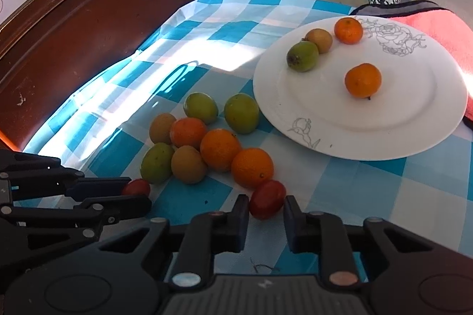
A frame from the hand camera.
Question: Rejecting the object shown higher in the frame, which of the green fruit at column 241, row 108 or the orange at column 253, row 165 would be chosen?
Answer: The orange.

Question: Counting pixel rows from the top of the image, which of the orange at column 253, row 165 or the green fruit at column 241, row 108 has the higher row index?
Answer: The orange.

